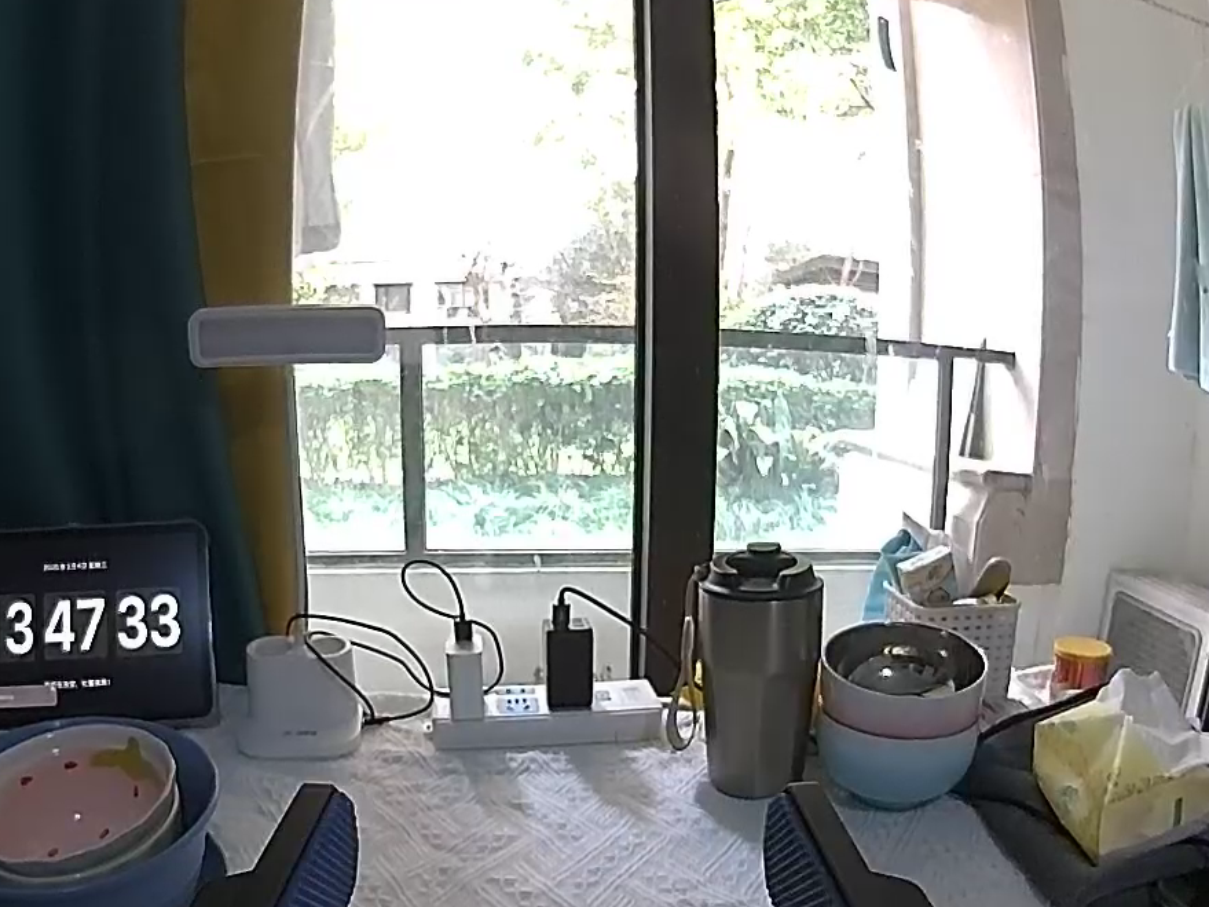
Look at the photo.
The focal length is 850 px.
Poking the tissue pack so it moves toward the image's vertical centre line: left or right side? -> Right
If a text caption were centered exactly between the power strip and the tissue pack, on which side of the caption would the power strip be: right or left? -> Left
Of the right or left border of the picture, which does the tablet clock sit nearer to? -> Left
If the power strip were slid straight toward the tablet clock, would it move left or right across the image? -> Left
Suppose someone insists the tissue pack is not closer to the camera than the tablet clock. Are they right or wrong? -> Wrong
